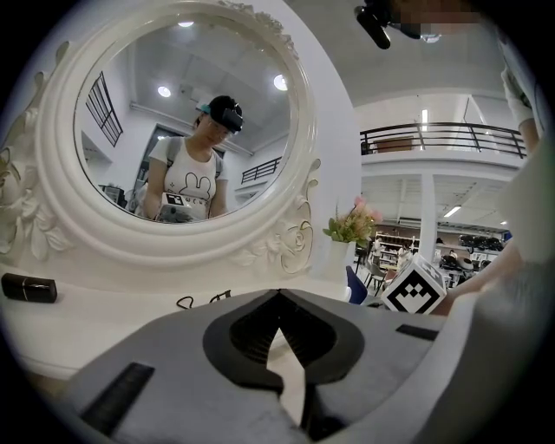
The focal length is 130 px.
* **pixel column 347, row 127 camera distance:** 0.625 m
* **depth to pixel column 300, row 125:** 0.312 m
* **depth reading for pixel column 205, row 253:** 0.160 m
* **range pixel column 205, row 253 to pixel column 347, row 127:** 0.913 m
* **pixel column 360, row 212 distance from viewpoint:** 0.322 m
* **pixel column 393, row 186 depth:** 2.604 m
